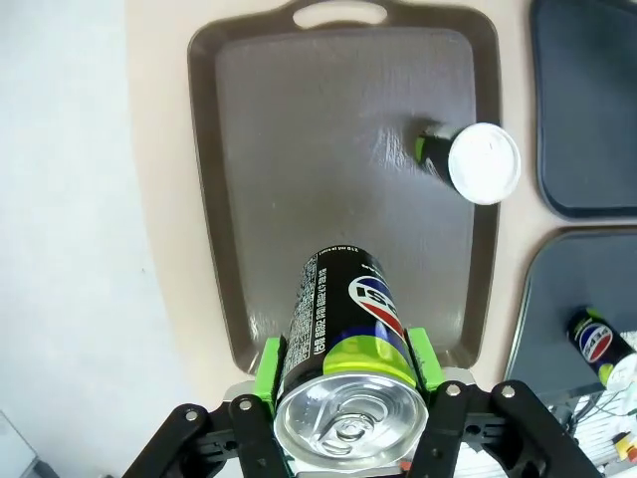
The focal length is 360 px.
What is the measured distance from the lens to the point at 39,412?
3.159ft

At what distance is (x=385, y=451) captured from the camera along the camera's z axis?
114 mm

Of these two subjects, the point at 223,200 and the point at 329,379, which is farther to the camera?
the point at 223,200

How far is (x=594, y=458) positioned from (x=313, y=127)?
116.0cm

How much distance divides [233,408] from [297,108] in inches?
11.32

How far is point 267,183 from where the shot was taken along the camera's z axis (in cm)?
35.6

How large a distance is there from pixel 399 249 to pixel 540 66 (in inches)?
9.67

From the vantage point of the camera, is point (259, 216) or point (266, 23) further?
point (259, 216)

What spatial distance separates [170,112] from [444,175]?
0.913 ft

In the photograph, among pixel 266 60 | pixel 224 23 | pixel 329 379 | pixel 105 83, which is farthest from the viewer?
pixel 105 83

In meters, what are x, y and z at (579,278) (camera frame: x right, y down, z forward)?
(0.316, 0.041, 0.354)

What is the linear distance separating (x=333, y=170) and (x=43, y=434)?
159.6 centimetres

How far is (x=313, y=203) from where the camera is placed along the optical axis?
35.8cm

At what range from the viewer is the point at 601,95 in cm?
28.0

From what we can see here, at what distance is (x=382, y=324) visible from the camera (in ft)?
0.428

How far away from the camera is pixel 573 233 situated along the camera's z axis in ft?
1.095

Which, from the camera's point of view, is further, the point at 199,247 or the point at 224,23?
the point at 199,247

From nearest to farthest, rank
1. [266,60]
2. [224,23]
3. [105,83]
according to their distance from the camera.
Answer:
1. [224,23]
2. [266,60]
3. [105,83]

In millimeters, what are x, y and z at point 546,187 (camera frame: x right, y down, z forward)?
(242, -59, 325)

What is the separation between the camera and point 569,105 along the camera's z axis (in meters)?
0.291

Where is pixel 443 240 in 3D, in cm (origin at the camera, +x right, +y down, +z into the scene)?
(12.9, -0.4, 35.7)

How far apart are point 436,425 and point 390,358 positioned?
0.029m

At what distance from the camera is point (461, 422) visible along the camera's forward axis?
0.289 ft
